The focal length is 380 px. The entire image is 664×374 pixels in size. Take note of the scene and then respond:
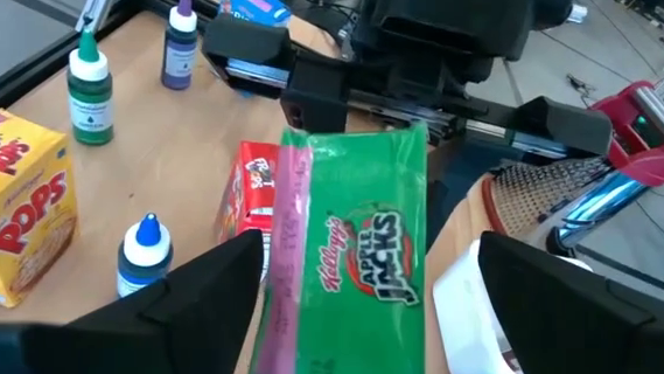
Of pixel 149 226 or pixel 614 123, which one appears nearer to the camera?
pixel 149 226

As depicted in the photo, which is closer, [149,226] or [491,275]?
[491,275]

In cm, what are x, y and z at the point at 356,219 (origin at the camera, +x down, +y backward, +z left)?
(0.7, -8.8, -0.6)

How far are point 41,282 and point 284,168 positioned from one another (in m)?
0.301

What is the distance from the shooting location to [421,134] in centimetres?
9.4

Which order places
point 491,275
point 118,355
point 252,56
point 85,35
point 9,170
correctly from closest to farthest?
point 118,355, point 491,275, point 252,56, point 9,170, point 85,35

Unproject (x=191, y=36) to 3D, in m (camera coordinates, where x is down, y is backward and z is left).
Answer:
(-0.170, -0.428, 0.158)

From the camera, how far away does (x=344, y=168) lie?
92 millimetres

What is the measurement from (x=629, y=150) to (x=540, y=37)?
448.2 cm

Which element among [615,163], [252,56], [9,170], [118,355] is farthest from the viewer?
[615,163]

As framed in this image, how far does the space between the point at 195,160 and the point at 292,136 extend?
1.153 ft

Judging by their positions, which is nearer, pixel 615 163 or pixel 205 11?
pixel 615 163

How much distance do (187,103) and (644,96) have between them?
1.824ft

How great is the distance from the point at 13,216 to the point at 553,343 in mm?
286

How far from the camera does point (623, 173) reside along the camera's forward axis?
433 millimetres

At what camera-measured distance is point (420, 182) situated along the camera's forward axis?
0.089 metres

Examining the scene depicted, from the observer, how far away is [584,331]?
6.7 centimetres

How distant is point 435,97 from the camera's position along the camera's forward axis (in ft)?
0.534

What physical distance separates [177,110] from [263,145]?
211mm

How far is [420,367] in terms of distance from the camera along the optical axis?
0.079 m

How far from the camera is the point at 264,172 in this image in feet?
0.925

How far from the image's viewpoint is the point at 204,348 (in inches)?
2.83

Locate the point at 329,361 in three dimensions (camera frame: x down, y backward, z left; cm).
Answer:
(3.7, -8.1, 0.0)
